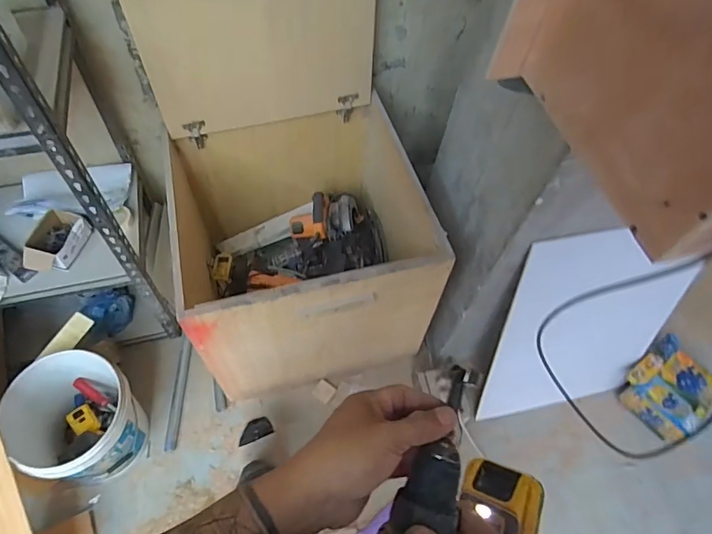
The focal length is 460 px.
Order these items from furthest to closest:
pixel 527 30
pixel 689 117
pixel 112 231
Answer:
pixel 112 231 → pixel 527 30 → pixel 689 117

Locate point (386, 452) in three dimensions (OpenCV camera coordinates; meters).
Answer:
(0.022, 0.142, 0.352)

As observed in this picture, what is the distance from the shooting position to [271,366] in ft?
4.17

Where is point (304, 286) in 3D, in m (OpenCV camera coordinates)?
(-0.116, 0.043, 1.004)

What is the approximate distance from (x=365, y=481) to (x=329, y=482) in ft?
0.09

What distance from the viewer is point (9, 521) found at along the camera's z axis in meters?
1.00

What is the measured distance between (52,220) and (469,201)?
1089 mm

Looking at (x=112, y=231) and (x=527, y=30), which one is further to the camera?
(x=112, y=231)

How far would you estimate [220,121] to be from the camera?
1.26 metres

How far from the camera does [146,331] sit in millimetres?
1448

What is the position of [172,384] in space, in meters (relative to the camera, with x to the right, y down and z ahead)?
(-0.593, 0.377, 1.438)

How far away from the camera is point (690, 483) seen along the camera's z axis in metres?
1.42

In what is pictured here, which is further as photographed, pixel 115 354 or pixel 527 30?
pixel 115 354

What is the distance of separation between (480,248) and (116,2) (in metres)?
0.99

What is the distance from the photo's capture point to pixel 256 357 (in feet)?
3.91

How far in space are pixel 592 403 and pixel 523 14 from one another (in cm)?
131.9

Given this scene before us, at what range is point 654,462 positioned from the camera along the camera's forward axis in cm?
142.2

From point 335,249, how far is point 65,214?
816 mm

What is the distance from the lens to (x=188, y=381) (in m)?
1.45

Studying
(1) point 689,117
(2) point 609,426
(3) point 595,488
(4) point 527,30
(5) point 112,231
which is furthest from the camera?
(2) point 609,426

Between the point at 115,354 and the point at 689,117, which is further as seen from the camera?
the point at 115,354

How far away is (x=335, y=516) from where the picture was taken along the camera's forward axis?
33.7cm

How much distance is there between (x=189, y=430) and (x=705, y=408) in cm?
152.6
